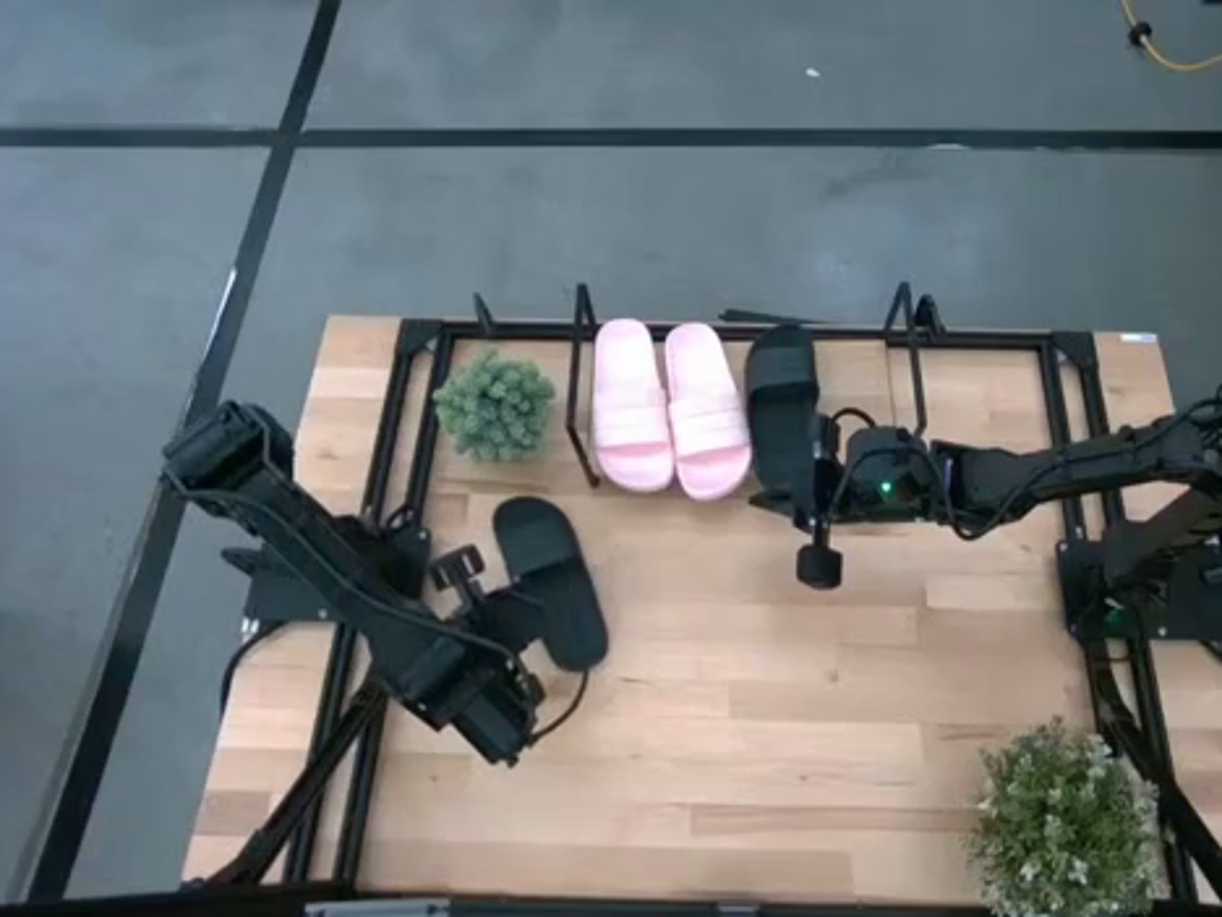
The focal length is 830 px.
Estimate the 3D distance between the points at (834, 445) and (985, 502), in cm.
18.8
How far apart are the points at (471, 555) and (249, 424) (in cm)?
24.3
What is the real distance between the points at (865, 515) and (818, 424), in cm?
11.3
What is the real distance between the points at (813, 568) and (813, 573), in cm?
0.5
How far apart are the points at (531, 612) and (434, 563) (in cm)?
11.8
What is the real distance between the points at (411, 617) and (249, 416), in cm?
21.8
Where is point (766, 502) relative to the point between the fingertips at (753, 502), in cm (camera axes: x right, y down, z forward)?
1.4, -0.1, -2.0
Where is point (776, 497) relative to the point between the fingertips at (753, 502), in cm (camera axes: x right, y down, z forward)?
2.6, -0.6, -1.4
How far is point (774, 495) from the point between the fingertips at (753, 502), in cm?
3.4
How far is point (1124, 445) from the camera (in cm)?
72.2
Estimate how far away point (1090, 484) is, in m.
0.748
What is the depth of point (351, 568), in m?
0.670
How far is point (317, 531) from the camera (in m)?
0.661
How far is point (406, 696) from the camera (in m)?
0.672
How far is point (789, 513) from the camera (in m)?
0.901
